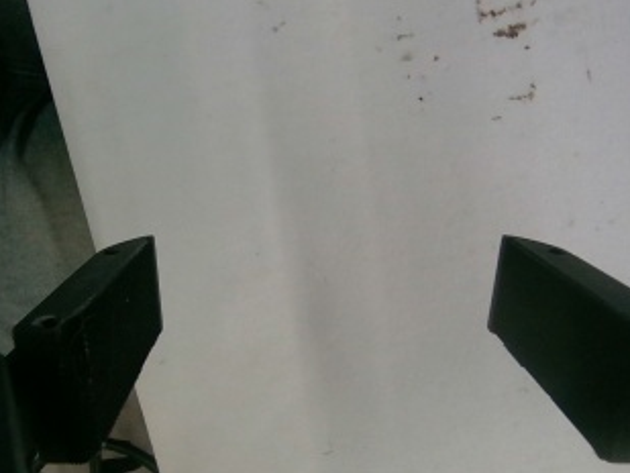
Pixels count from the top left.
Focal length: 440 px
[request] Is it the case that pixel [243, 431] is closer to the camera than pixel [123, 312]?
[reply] no
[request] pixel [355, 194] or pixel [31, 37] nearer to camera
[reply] pixel [355, 194]
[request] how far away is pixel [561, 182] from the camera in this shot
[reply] 9.6 inches
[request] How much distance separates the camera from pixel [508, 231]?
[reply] 9.6 inches
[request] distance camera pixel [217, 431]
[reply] 9.9 inches
